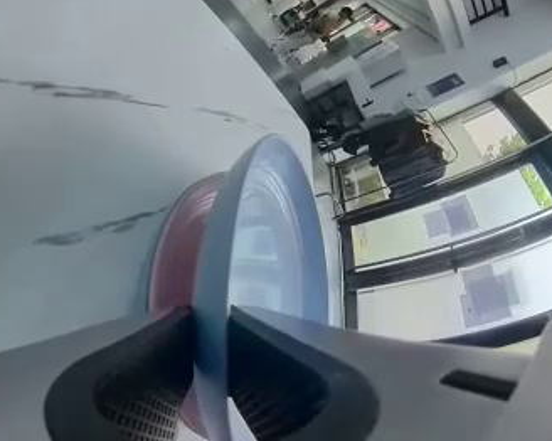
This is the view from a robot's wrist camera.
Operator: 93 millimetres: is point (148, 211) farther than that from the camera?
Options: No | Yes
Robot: Yes
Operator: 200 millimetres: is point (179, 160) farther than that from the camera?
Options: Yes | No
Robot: Yes
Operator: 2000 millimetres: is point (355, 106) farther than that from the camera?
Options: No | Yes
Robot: Yes
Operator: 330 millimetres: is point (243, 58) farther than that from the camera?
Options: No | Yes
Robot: Yes
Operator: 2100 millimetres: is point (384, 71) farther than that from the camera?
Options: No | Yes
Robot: Yes
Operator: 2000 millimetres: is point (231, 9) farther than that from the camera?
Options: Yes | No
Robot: Yes
